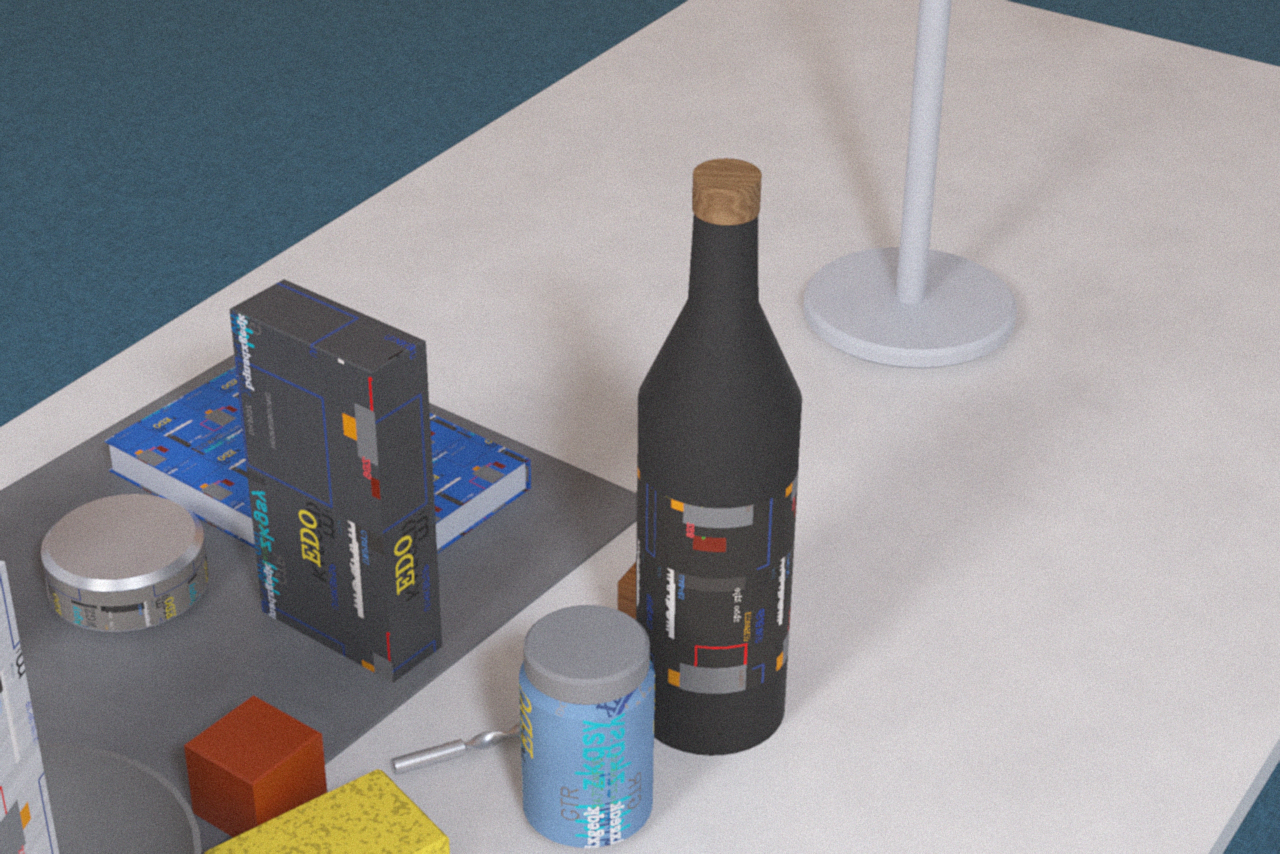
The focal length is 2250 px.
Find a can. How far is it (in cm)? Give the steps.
Location: (125, 563)
Edges: (45, 576), (205, 550)
Apparent size = √((205 - 45)² + (576 - 550)²) = 162 px
Real size ≈ 8.3 cm
Depth = focal length · real size / apparent size = 2250 · 8.3 / 162 = 115.3 cm
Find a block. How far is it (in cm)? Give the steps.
Location: (254, 767)
Edges: (190, 792), (317, 731)
Apparent size = √((317 - 190)² + (792 - 731)²) = 141 px
Real size ≈ 6.7 cm
Depth = focal length · real size / apparent size = 2250 · 6.7 / 141 = 106.9 cm
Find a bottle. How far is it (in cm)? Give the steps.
Location: (718, 488)
Edges: (637, 452), (798, 461)
Apparent size = √((798 - 637)² + (461 - 452)²) = 161 px
Real size ≈ 7.4 cm
Depth = focal length · real size / apparent size = 2250 · 7.4 / 161 = 103.4 cm
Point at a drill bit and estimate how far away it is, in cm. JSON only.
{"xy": [450, 750], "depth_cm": 110.0}
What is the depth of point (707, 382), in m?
1.002
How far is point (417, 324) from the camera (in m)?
1.450
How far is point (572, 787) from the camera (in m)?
1.027
